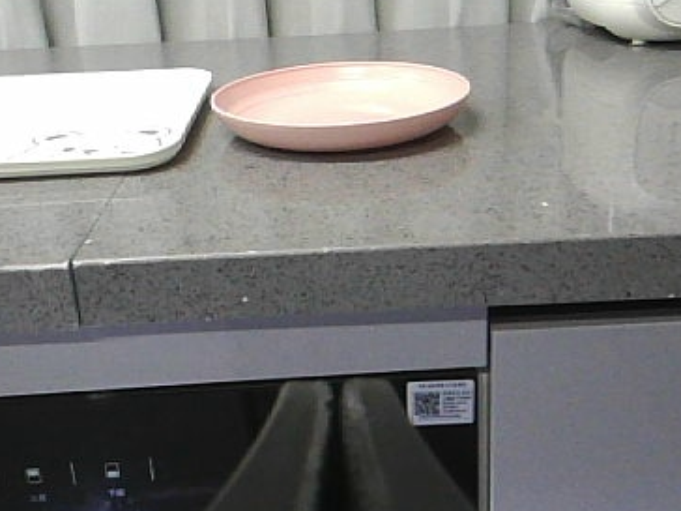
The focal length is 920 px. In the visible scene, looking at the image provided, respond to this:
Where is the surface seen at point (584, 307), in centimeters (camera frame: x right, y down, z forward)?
(14.0, 3.0, 53.4)

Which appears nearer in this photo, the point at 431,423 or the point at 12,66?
the point at 431,423

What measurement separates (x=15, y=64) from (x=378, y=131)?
21.75 inches

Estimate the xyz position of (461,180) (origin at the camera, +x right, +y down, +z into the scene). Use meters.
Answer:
(0.077, -0.048, 0.594)

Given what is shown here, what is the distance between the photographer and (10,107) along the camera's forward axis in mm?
802

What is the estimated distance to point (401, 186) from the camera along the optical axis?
588 millimetres

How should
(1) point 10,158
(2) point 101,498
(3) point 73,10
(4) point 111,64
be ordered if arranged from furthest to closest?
(3) point 73,10 > (4) point 111,64 > (1) point 10,158 > (2) point 101,498

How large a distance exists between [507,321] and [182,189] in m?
0.223

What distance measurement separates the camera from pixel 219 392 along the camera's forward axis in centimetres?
55.3

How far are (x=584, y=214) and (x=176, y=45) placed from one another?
2.201 ft

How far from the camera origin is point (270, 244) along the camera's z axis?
513 mm

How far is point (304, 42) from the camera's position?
1062mm

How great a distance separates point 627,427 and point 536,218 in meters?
0.142

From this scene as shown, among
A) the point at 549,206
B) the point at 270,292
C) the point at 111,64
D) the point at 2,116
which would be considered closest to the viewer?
the point at 270,292

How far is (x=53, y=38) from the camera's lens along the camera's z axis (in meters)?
1.106

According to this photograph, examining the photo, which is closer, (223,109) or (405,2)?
(223,109)

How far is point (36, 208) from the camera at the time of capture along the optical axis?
0.582 meters

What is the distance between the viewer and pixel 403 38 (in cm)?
105.4

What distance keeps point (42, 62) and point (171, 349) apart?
23.19 inches

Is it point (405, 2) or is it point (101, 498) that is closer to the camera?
point (101, 498)

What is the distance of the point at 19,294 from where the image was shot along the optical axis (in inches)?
19.92

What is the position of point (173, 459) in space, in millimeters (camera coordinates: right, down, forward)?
(-102, 124, 571)

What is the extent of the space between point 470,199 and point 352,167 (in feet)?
0.320
